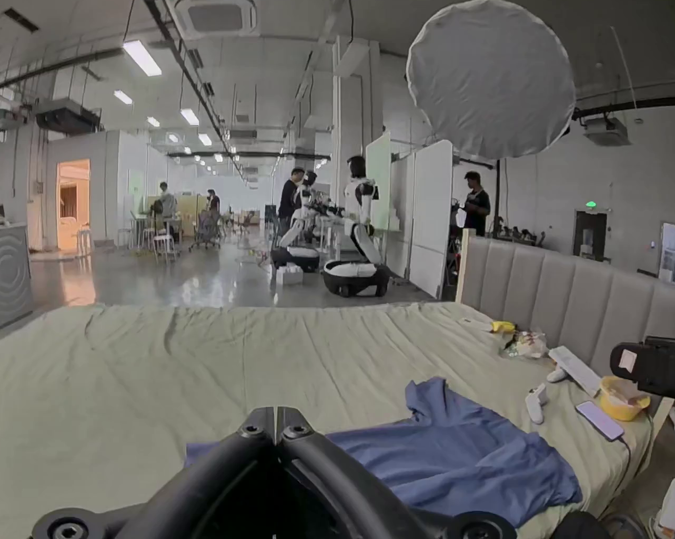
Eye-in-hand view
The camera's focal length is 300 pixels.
**Question:** What's nearer the camera in this picture, the spot at (77, 79) or the spot at (115, 85)?
**Answer:** spot at (77, 79)

**Question:** Can you tell how far the spot at (201, 364) is from the camera? (in meters) Digits only.
**Answer:** 0.70

**Question:** The spot at (371, 135) is how far from the camera? (in meters) Digits only.
**Answer:** 6.25

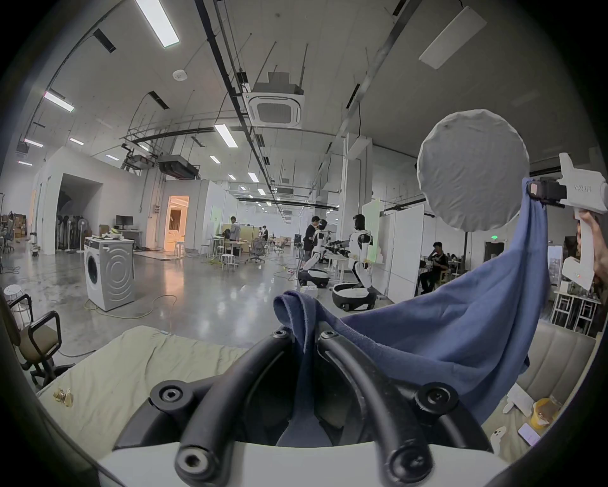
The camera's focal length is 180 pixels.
**Question:** What's nearer the camera in this picture, the spot at (156, 184) or the spot at (422, 217)?
**Answer:** spot at (422, 217)

**Question:** Can you tell how far the spot at (387, 112) is from the camera? (in meters) Digits only.
**Answer:** 4.09

**Question:** The spot at (386, 111) is how far from the camera? (in meters) Digits only.
**Answer:** 4.08

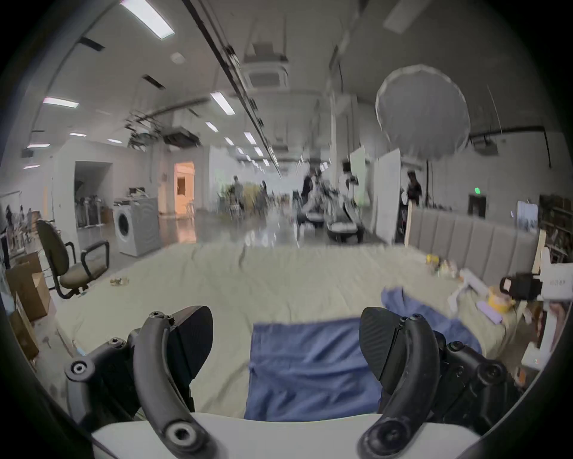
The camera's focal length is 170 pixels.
**Question:** What's nearer the camera in this picture, the spot at (381, 188) or the spot at (156, 128)?
**Answer:** spot at (381, 188)

**Question:** Can you tell how far the spot at (362, 285) is from the camera? (in meters) Digits only.
**Answer:** 0.69

**Question:** The spot at (215, 207) is how far from the camera? (in meters) Digits only.
**Answer:** 6.69

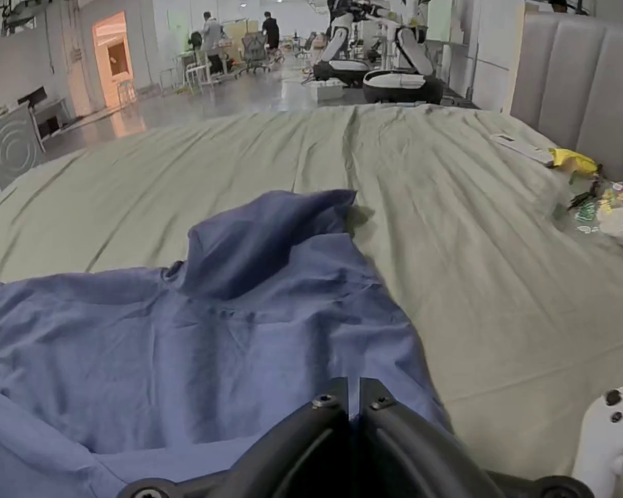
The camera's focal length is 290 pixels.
**Question:** What's nearer the camera in this picture, the spot at (573, 210) or the spot at (472, 339)?
**Answer:** spot at (472, 339)

**Question:** Can you tell how far the spot at (184, 256) is from the camera? (in meters) Digits only.
**Answer:** 0.30

**Question:** The spot at (397, 174) is how far from the camera? (in meters) Digits only.
**Answer:** 0.40

